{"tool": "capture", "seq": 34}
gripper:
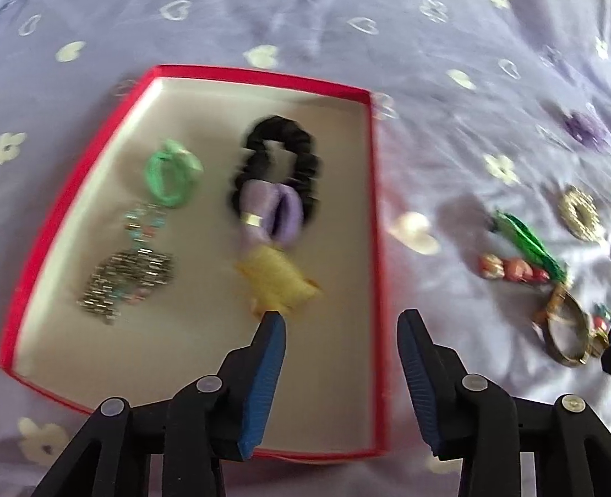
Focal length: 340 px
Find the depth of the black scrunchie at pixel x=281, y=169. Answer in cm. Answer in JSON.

{"estimate_cm": 25.6}

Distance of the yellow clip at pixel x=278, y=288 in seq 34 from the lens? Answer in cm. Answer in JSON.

{"estimate_cm": 17.8}

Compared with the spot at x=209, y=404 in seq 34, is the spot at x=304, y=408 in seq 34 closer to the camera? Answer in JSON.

{"estimate": false}

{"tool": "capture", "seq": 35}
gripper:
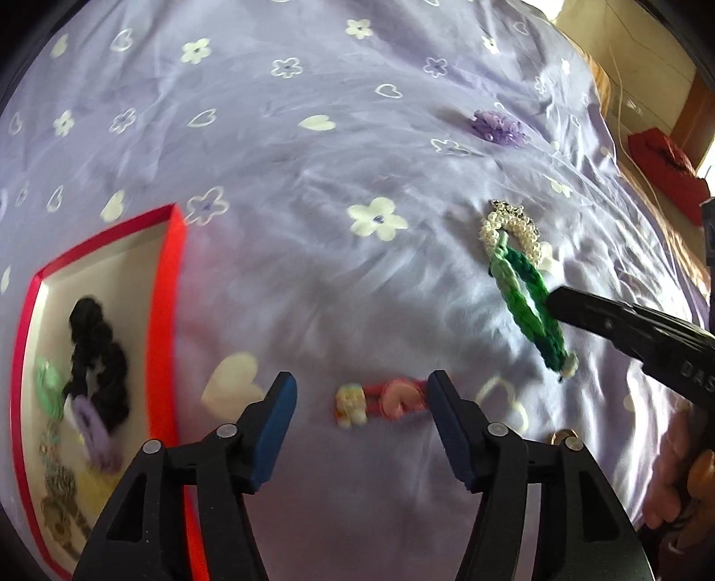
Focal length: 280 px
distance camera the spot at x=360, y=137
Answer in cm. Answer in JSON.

{"estimate_cm": 23.9}

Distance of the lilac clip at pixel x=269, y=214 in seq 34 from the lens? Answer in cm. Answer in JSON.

{"estimate_cm": 20.6}

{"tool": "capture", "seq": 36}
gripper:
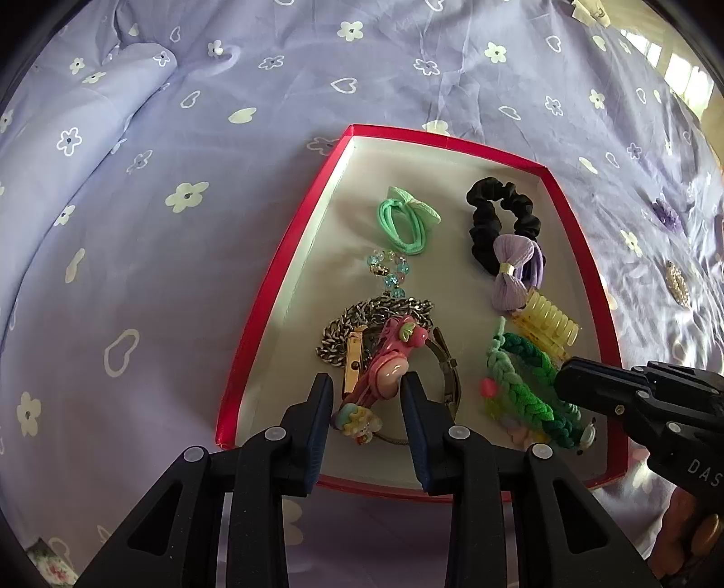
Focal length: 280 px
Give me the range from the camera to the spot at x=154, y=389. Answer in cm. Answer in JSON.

{"estimate_cm": 12.9}

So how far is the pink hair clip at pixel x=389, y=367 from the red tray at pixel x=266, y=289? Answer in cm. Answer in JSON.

{"estimate_cm": 7.8}

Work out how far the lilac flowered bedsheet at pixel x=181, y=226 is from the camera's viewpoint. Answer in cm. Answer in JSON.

{"estimate_cm": 18.9}

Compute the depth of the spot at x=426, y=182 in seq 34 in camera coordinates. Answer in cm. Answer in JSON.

{"estimate_cm": 27.4}

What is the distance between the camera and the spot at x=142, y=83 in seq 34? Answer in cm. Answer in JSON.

{"estimate_cm": 26.2}

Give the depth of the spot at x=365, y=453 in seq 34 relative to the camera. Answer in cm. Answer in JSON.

{"estimate_cm": 14.2}

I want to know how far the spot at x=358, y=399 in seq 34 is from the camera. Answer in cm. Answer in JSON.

{"estimate_cm": 17.0}

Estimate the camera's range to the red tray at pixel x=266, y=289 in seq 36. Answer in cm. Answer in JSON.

{"estimate_cm": 14.5}

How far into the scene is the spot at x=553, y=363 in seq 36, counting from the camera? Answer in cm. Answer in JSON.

{"estimate_cm": 12.7}

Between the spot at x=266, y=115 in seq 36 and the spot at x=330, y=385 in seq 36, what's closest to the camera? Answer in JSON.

{"estimate": "spot at x=330, y=385 in seq 36"}

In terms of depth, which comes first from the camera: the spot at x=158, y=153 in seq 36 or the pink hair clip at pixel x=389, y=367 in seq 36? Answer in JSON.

{"estimate": "pink hair clip at pixel x=389, y=367 in seq 36"}

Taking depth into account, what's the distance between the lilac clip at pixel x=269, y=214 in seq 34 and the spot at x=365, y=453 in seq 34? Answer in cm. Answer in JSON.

{"estimate_cm": 14.4}

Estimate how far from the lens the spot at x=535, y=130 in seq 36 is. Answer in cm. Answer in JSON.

{"estimate_cm": 29.7}

